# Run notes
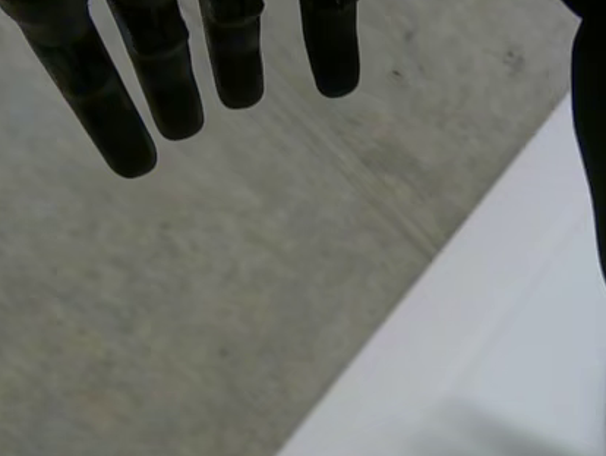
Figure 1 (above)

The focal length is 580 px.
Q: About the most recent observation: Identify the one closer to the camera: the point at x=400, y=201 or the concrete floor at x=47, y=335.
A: The concrete floor at x=47, y=335
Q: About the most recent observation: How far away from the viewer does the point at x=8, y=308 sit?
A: About 47.5 cm
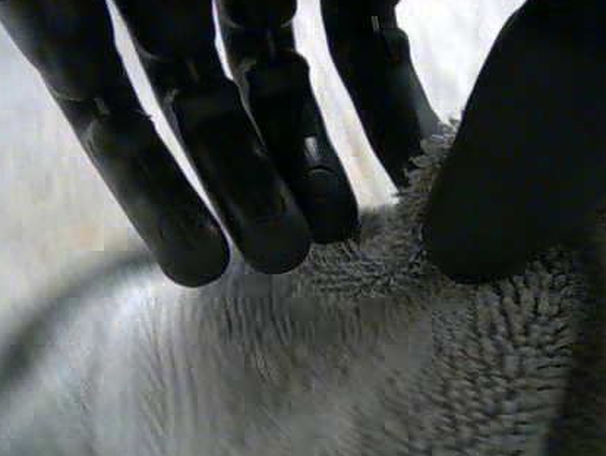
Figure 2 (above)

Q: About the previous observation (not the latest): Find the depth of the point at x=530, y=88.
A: About 61.9 cm
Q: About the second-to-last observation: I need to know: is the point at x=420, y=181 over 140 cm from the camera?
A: No
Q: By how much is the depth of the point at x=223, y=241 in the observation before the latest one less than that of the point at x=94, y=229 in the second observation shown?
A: 8.0 cm
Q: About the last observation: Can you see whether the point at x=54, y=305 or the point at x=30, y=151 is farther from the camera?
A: The point at x=30, y=151
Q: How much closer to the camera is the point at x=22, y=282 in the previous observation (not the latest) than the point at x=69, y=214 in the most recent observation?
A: 13.5 cm
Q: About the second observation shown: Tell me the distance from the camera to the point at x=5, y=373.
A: About 52.1 cm
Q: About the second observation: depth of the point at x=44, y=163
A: About 64.8 cm
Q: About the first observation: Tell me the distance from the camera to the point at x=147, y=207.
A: About 50.7 cm
